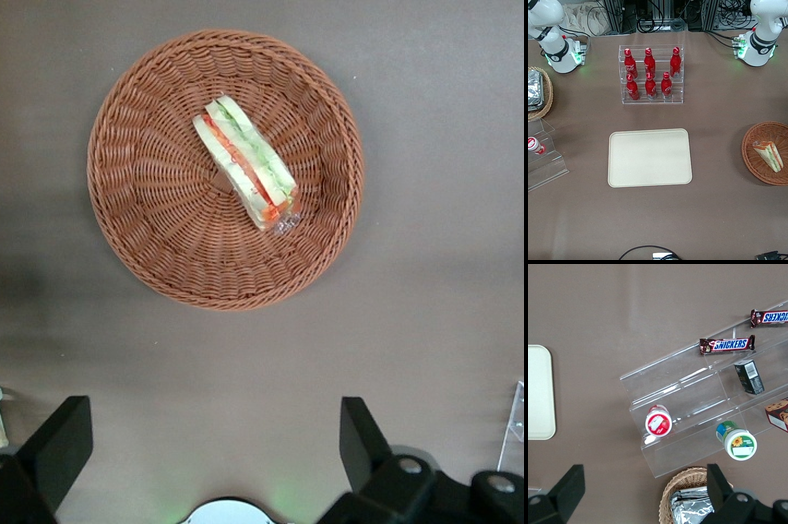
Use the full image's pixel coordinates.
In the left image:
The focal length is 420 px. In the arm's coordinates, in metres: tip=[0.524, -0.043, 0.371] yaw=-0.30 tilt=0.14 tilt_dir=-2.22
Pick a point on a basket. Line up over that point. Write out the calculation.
Basket: pixel (150, 220)
Going straight down, the gripper lands at: (253, 223)
Gap right in the picture ≈ -0.124 m
Gap up in the picture ≈ 0.004 m
Picture right, in the arm's axes = (cos(yaw), sin(yaw)) = (cos(-0.30), sin(-0.30)) = (0.955, -0.296)
Picture up, in the arm's axes = (-sin(yaw), cos(yaw)) = (0.296, 0.955)
Move = gap right · picture right + gap up · picture up = -0.124 · (0.955, -0.296) + 0.004 · (0.296, 0.955) = (-0.117, 0.041) m
Target = tip + move = (0.524, -0.043) + (-0.117, 0.041) = (0.407, -0.002) m
Length of the move = √((-0.117)² + 0.041²) = 0.124 m
Lined up before the move (within 0.02 m)? 0.124 ≥ 0.02, so no
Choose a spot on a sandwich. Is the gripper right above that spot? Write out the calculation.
Sandwich: pixel (244, 162)
Going straight down, the gripper lands at: (253, 223)
Gap right in the picture ≈ -0.003 m
Gap up in the picture ≈ 0.075 m
Picture right, in the arm's axes = (cos(yaw), sin(yaw)) = (cos(-0.30), sin(-0.30)) = (0.955, -0.296)
Picture up, in the arm's axes = (-sin(yaw), cos(yaw)) = (0.296, 0.955)
Move = gap right · picture right + gap up · picture up = -0.003 · (0.955, -0.296) + 0.075 · (0.296, 0.955) = (0.019, 0.073) m
Target = tip + move = (0.524, -0.043) + (0.019, 0.073) = (0.543, 0.030) m
Length of the move = √(0.019² + 0.073²) = 0.075 m
Lined up (within 0.02 m)? 0.075 ≥ 0.02, so no
